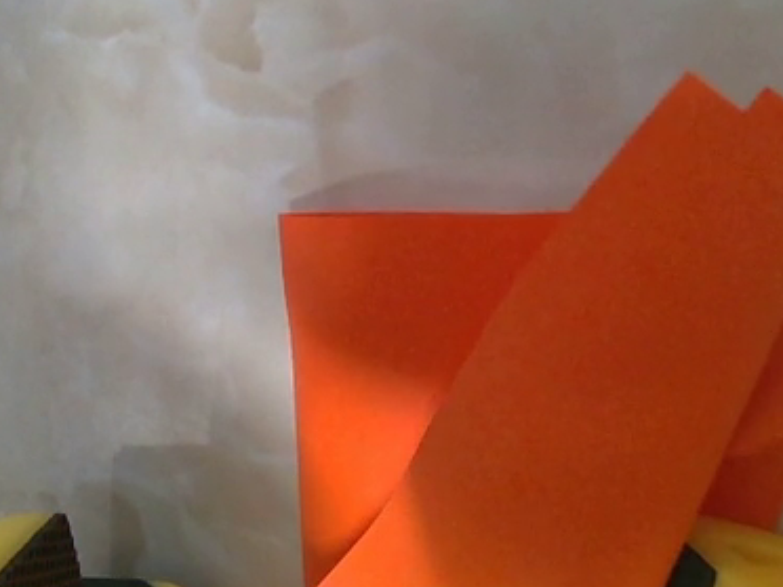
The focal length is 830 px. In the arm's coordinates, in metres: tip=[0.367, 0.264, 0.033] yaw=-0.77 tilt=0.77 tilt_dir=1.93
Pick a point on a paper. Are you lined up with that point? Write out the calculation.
Paper: at (584, 423)
Spot straight below the gripper: (390, 533)
Offset right in the image ≈ 0.023 m
Offset up in the image ≈ 0.018 m
Image right, in the arm's axes = (cos(yaw), sin(yaw)) = (cos(-0.77), sin(-0.77)) = (0.718, -0.696)
Image up, in the arm's axes = (-sin(yaw), cos(yaw)) = (0.696, 0.718)
Move = offset right × image right + offset up × image up = 0.023 × (0.718, -0.696) + 0.018 × (0.696, 0.718) = (0.029, -0.003) m
New position = tip + move = (0.367, 0.264) + (0.029, -0.003) = (0.396, 0.261) m
Length of the move = √(0.029² + (-0.003)²) = 0.029 m
Lined up (within 0.02 m)? 0.029 ≥ 0.02, so no
